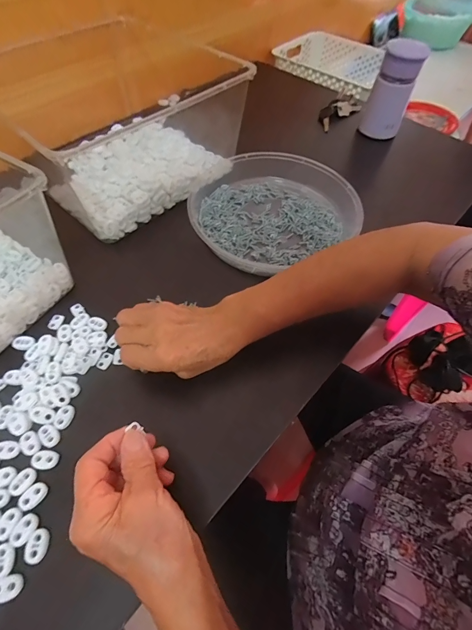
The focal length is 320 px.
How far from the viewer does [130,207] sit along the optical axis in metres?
0.428

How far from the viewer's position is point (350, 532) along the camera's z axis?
30.3 cm

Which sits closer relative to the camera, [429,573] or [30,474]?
[429,573]

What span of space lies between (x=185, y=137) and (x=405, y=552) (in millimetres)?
638

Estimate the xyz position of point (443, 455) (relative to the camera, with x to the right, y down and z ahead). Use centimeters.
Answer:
(16.3, 11.0, 25.1)

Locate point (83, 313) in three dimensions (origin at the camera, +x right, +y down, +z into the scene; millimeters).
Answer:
(-178, -1, 374)

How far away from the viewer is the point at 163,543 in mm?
199

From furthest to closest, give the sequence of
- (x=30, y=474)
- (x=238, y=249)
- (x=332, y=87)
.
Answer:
1. (x=332, y=87)
2. (x=238, y=249)
3. (x=30, y=474)

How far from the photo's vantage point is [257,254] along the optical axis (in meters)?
0.433

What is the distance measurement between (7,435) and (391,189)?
83.6 cm

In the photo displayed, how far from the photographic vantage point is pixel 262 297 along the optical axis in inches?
11.94

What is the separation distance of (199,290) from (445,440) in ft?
1.048

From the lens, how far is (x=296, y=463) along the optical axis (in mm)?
834

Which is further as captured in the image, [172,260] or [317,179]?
[317,179]

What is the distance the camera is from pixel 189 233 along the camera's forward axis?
0.429m

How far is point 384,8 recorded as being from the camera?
1396 mm

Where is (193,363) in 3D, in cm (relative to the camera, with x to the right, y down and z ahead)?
(-3.9, 4.5, 29.3)

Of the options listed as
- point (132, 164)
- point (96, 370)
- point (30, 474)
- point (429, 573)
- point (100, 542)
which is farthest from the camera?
point (132, 164)

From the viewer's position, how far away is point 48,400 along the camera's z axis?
1.024 feet

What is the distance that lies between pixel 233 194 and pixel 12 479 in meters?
0.438

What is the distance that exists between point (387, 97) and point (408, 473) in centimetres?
59.8

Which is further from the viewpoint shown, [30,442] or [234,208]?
[234,208]

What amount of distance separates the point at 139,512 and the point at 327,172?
0.490 metres
